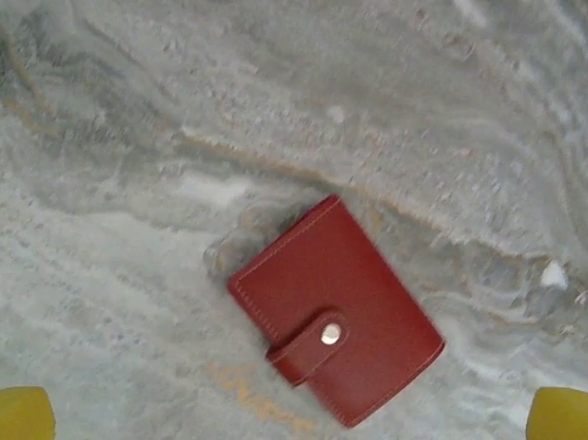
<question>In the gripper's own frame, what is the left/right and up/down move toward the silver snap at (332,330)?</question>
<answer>right: 22 mm, down: 76 mm</answer>
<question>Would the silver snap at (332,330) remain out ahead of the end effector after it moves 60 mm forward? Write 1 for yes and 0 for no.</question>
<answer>1</answer>
